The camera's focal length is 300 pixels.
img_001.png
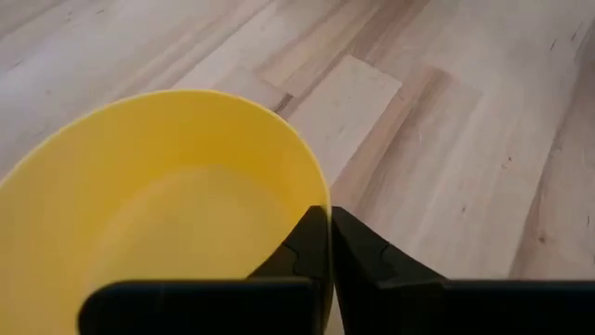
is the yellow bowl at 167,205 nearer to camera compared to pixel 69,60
yep

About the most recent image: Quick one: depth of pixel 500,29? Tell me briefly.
That's 21.8 cm.

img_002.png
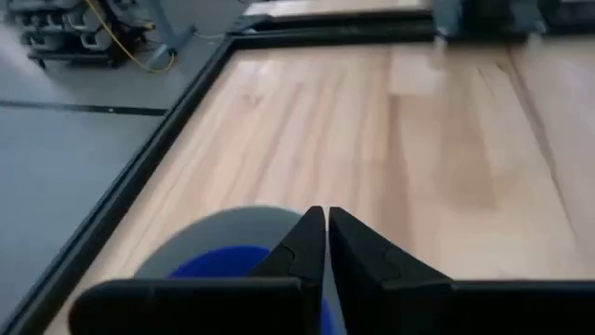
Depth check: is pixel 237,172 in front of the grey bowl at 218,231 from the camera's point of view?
nope

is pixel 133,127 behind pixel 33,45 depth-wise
nope

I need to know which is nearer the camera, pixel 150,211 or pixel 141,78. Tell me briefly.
Pretty sure it's pixel 150,211.

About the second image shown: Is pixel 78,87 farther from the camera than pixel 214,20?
nope

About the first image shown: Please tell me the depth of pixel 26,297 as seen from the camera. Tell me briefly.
Maybe 10.1 cm.

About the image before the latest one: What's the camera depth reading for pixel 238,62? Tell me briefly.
I'd say 18.7 cm.

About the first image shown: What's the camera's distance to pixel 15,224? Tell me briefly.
Estimated at 10.2 cm.

